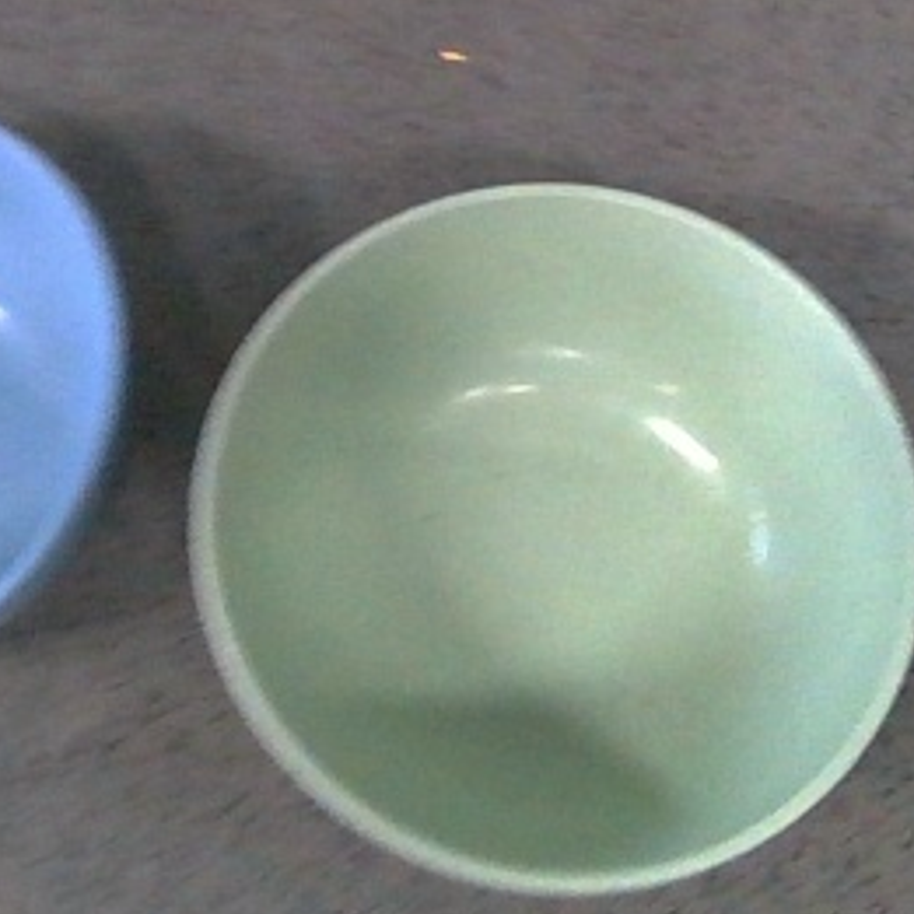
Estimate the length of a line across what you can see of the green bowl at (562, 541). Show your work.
Actual size ≈ 13.4 cm
Edge pixels: (558, 187), (558, 891)
Apparent size = 891 - 187 = 704 px
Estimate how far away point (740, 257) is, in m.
0.279
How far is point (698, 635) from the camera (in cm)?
29.4
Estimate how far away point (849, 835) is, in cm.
28.2
